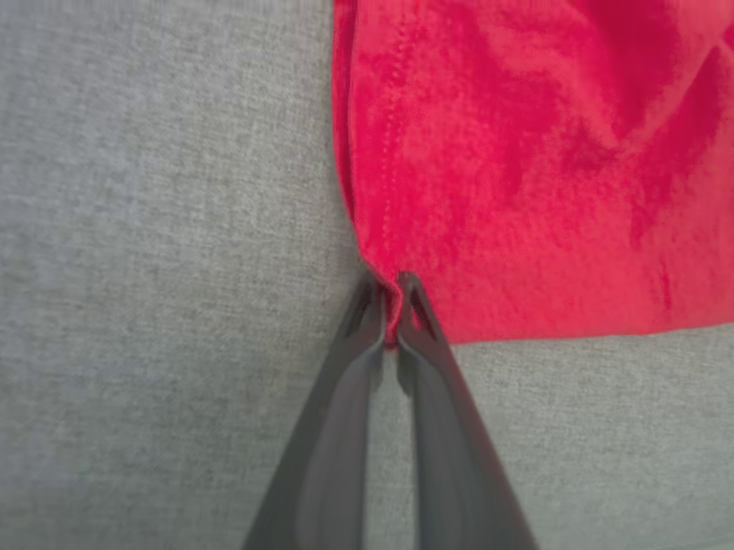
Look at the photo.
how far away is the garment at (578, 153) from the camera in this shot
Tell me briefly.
The garment at (578, 153) sits about 0.109 m away.
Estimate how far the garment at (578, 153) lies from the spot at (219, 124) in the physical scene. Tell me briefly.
About 0.102 m, straight-line.
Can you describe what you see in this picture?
My dark gripper fingers are at the corner of a bright red piece of fabric lying on a grey, textured surface.
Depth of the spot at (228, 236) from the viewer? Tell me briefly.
Close to 0.091 m.
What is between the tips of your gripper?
A corner of the cloth
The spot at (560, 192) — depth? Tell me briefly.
Looks like 0.112 m.
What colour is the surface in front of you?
The surface is grey.
